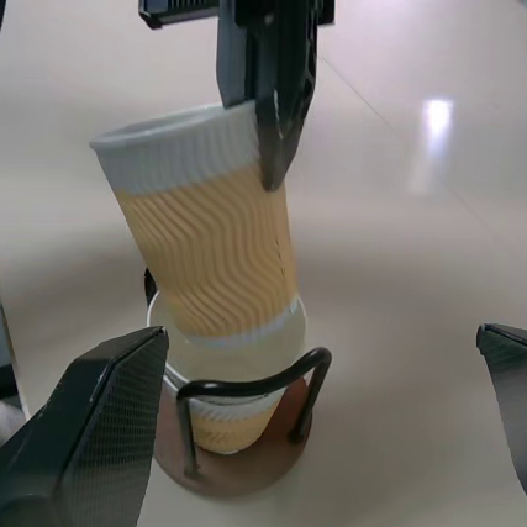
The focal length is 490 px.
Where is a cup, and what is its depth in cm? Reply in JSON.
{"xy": [183, 172], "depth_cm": 15.3}
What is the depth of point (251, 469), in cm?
27.3
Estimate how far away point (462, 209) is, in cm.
43.4
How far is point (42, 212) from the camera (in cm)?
38.1
